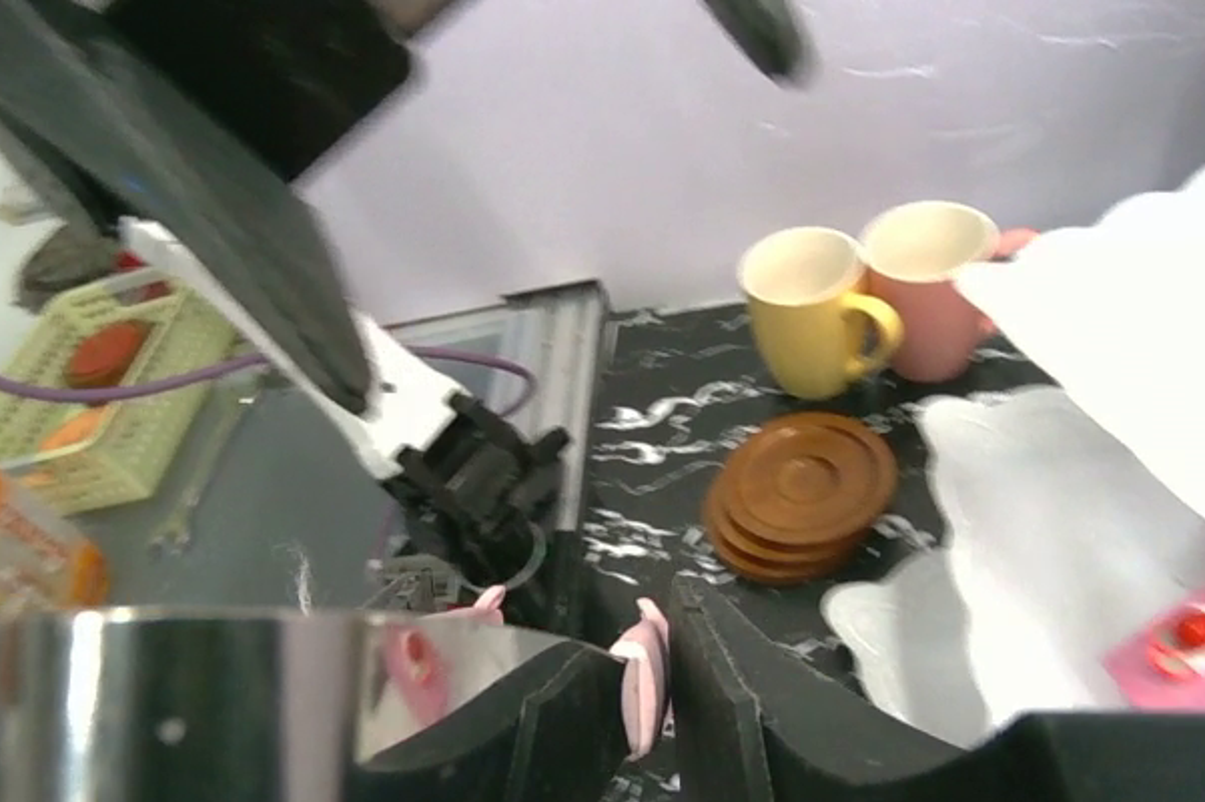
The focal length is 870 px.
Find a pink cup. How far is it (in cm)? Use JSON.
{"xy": [935, 251], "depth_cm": 58.5}
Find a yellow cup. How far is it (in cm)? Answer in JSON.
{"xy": [811, 305], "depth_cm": 56.0}
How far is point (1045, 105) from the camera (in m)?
0.635
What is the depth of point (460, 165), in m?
0.722
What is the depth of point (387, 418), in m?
0.496
